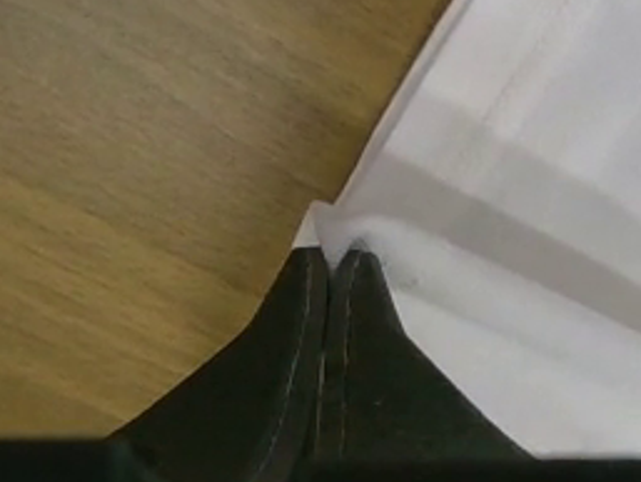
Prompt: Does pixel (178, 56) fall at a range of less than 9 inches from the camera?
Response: yes

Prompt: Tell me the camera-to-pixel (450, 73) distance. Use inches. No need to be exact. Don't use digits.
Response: seven inches

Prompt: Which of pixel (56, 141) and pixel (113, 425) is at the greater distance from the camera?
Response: pixel (113, 425)

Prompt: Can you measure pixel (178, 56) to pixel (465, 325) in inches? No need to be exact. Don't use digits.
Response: three inches

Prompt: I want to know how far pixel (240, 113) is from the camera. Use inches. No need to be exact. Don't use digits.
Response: seven inches

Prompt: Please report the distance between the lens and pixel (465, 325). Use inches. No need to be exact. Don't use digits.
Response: eight inches

